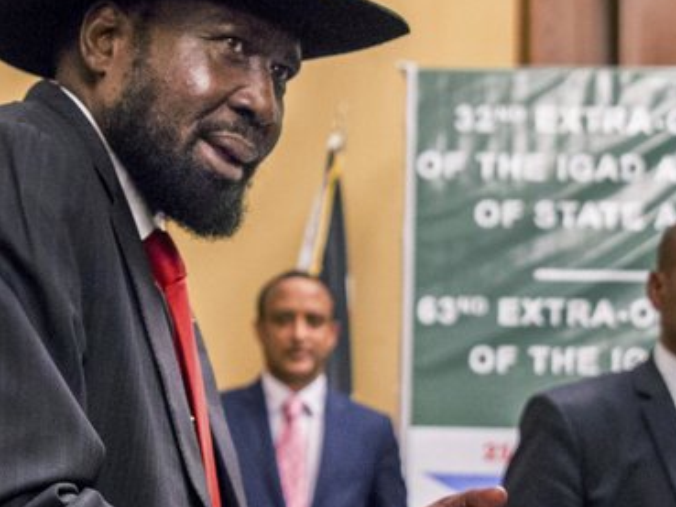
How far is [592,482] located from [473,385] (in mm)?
1940

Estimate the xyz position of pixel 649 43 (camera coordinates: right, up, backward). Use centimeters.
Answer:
(118, 80, -681)

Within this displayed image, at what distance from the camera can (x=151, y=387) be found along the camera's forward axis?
87.5 inches

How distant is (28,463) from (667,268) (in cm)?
320

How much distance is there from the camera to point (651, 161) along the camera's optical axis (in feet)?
20.6

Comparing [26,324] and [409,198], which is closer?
[26,324]

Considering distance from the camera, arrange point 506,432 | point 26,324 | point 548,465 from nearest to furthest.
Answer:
point 26,324, point 548,465, point 506,432

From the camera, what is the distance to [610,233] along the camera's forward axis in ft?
20.7

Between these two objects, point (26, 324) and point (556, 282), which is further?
point (556, 282)

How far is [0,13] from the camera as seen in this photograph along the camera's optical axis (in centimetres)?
261

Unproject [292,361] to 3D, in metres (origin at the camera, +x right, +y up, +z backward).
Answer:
(-0.16, -0.39, -6.54)

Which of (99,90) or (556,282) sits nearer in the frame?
(99,90)

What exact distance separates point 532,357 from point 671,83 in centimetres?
108

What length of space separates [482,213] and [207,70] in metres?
3.78

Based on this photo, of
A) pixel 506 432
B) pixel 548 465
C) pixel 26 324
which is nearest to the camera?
pixel 26 324

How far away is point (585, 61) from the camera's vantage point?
6877 mm

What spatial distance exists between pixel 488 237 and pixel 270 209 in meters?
1.08

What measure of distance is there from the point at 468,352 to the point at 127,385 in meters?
4.06

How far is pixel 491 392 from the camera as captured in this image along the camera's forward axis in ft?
20.2

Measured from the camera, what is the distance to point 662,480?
4.26 m

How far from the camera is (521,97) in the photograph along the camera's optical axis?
20.7 feet

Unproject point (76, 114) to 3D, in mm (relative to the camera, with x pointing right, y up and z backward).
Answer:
(-340, 181, -2394)

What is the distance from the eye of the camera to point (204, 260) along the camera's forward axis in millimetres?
7042
